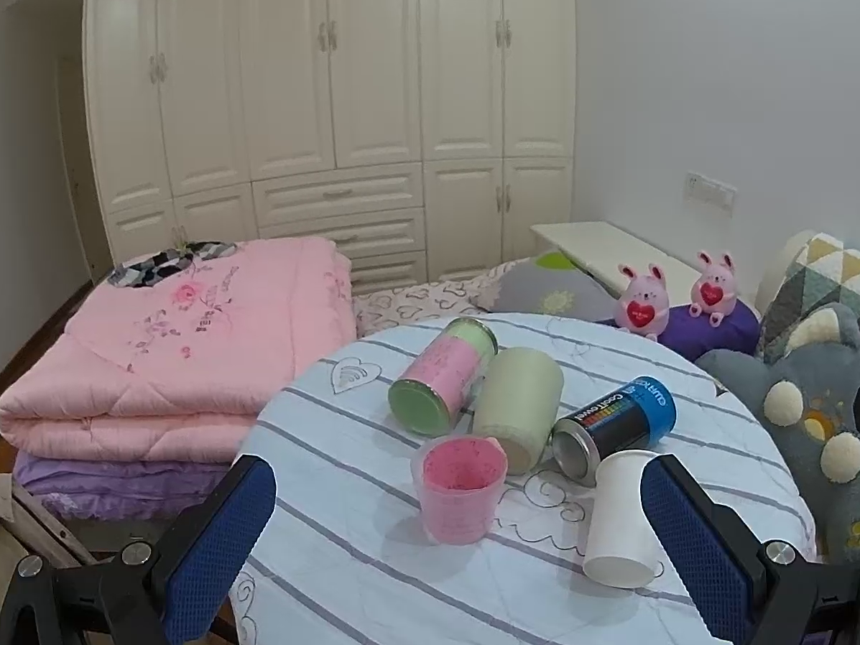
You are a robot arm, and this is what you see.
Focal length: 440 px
- To pick up the pink cup at (x=458, y=472), how wide is it across, in centimeters? Round it. Leave out the unit.
= 6
- which of the pink cup at (x=458, y=472) and the white paper cup at (x=622, y=550) does the camera see from farther away
= pink cup
- depth of the pink quilt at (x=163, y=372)
(in centimeters) Round it. Leave out the unit.
= 77
